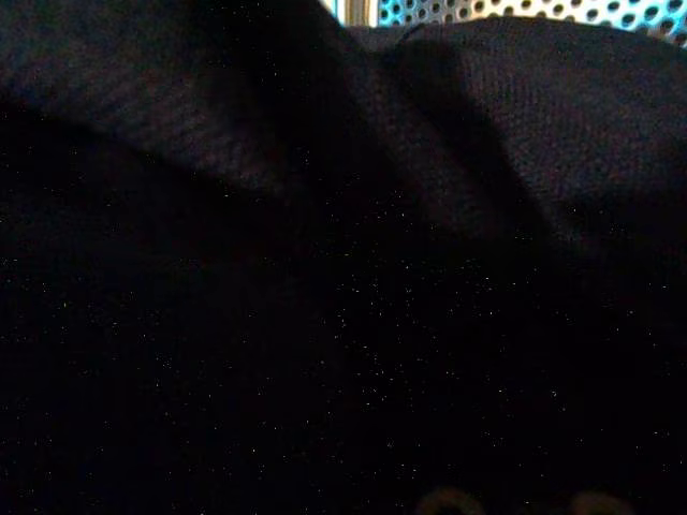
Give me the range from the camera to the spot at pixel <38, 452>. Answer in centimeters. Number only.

5.2

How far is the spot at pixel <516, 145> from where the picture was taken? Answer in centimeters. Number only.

7.0

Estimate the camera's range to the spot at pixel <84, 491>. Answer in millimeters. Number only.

54

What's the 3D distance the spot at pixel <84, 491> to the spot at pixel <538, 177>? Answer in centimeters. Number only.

7.7

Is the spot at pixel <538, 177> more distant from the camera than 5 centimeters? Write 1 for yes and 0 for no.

1

